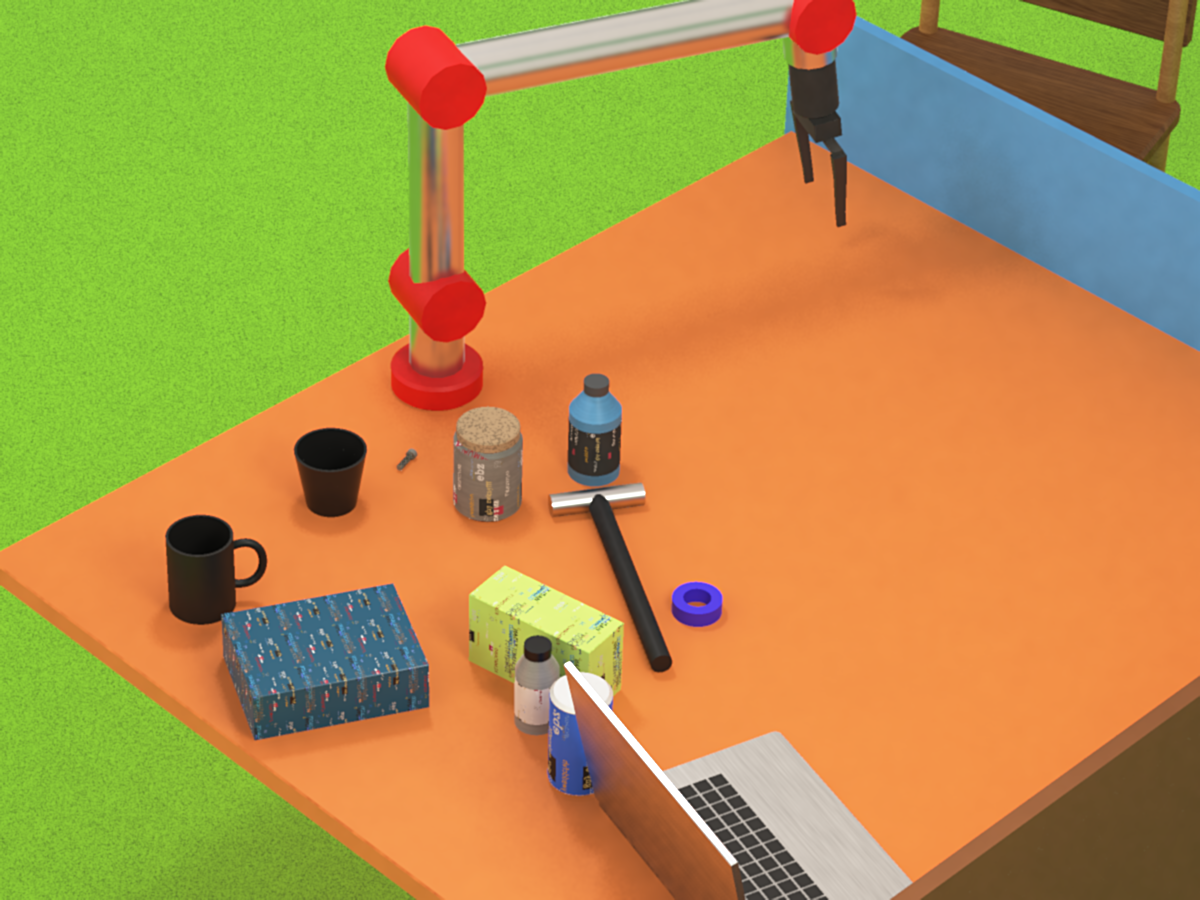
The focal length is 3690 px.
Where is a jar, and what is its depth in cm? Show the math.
Pixel: (487, 464)
Opposite edges: (488, 407), (488, 521)
Span in the image = 521 - 407 = 114 px
Real span ≈ 13.2 cm
Depth = focal length · real span / span in the image = 3690 · 13.2 / 114 = 427.3 cm
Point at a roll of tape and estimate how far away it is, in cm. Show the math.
Pixel: (697, 595)
Opposite edges: (672, 604), (721, 604)
Span in the image = 721 - 672 = 49 px
Real span ≈ 5.5 cm
Depth = focal length · real span / span in the image = 3690 · 5.5 / 49 = 414.2 cm
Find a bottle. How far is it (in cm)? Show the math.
Pixel: (594, 434)
Opposite edges: (568, 429), (620, 430)
Span in the image = √((620 - 568)² + (430 - 429)²) = 52 px
Real span ≈ 6.0 cm
Depth = focal length · real span / span in the image = 3690 · 6.0 / 52 = 425.8 cm
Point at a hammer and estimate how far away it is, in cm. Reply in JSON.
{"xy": [619, 557], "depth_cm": 417.7}
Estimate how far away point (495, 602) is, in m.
3.996
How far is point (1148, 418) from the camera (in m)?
4.458
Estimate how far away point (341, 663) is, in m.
3.961
